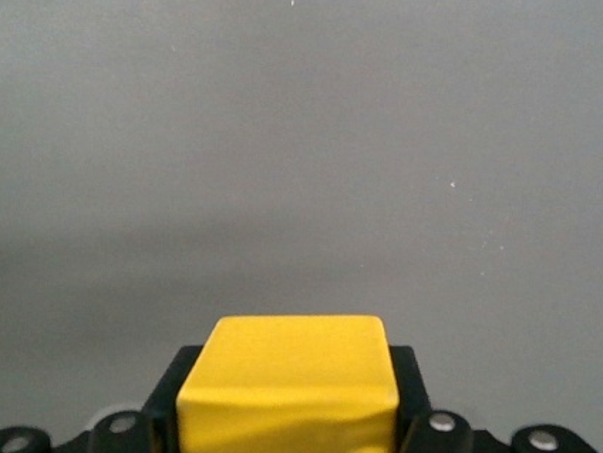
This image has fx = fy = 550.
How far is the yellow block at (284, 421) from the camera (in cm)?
12.0
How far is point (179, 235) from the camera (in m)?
0.569
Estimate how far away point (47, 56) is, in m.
0.527
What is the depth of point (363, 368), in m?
0.129
